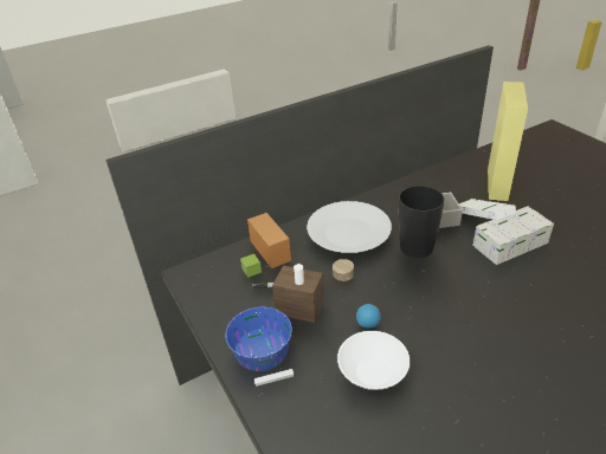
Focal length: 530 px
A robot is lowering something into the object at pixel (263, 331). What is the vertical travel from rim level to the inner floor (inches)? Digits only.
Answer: 1.7
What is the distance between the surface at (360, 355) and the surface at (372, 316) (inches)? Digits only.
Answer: 2.8
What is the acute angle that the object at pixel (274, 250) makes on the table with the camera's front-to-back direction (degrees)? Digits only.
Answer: 26
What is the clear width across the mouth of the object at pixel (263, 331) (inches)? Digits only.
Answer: 4.3
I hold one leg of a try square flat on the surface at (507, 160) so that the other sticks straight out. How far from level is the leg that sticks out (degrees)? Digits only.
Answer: 0
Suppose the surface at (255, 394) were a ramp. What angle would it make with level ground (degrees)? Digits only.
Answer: 0
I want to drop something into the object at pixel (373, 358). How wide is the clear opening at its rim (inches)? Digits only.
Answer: 4.3
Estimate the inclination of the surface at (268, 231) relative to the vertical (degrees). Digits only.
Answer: 89
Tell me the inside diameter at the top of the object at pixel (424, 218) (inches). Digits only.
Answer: 3.3
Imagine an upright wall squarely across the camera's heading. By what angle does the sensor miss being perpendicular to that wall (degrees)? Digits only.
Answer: 52
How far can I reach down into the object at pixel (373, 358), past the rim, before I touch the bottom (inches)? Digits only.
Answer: 1.4
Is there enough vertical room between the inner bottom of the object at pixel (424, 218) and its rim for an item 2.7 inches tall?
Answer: Yes.
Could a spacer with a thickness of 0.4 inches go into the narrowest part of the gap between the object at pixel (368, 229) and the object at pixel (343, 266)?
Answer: Yes.
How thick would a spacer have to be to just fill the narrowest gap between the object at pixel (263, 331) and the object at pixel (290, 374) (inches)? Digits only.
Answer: 0.5
